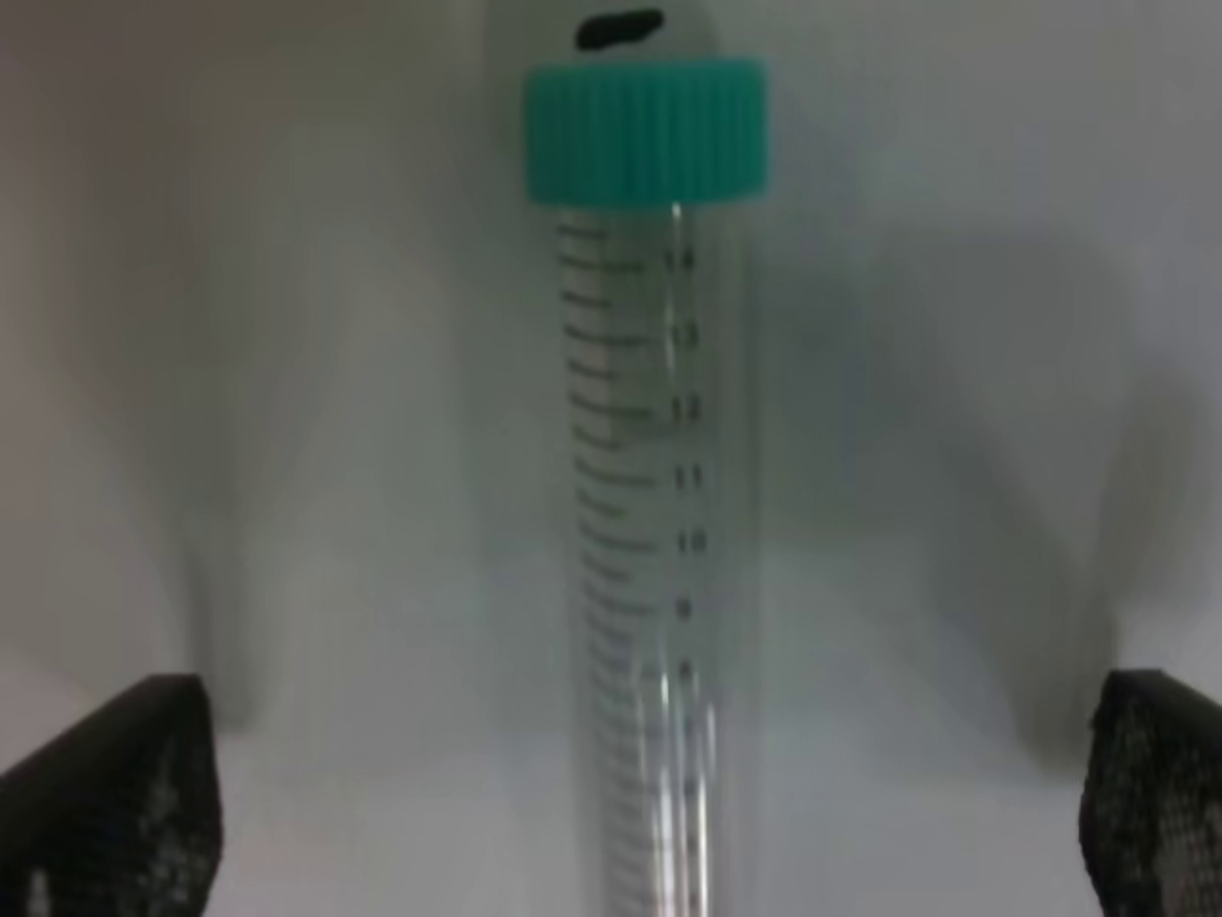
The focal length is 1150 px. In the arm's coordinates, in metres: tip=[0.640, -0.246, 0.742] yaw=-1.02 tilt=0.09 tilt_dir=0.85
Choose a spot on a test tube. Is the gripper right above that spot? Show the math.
Test tube: at (650, 537)
Spot straight below the gripper: (650, 689)
Error right in the picture: about 0.000 m
Error up in the picture: about 0.020 m
Picture right, in the arm's axes = (cos(yaw), sin(yaw)) = (cos(-1.02), sin(-1.02)) = (0.523, -0.852)
Picture up, in the arm's axes = (-sin(yaw), cos(yaw)) = (0.852, 0.523)
Move = error right * picture right + error up * picture up = 0.000 * (0.523, -0.852) + 0.020 * (0.852, 0.523) = (0.017, 0.010) m
Target = tip + move = (0.640, -0.246) + (0.017, 0.010) = (0.657, -0.236) m
Distance to move = sqrt(0.017^2 + 0.010^2) = 0.01972 m
Lined up (within 0.02 m)? 0.01972 < 0.02, so yes
